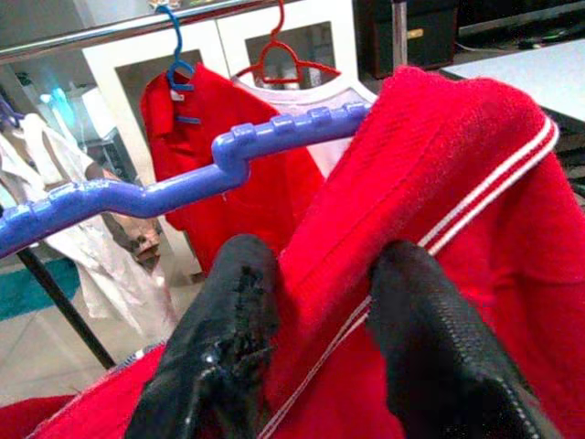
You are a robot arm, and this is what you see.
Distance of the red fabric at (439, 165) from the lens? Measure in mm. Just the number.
83
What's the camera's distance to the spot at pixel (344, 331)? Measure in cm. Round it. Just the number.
10
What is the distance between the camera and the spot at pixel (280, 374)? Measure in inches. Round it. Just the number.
4
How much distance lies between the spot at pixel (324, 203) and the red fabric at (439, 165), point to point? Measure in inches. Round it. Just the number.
1
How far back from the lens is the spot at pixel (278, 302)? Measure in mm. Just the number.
91
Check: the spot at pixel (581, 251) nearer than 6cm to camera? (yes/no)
No.
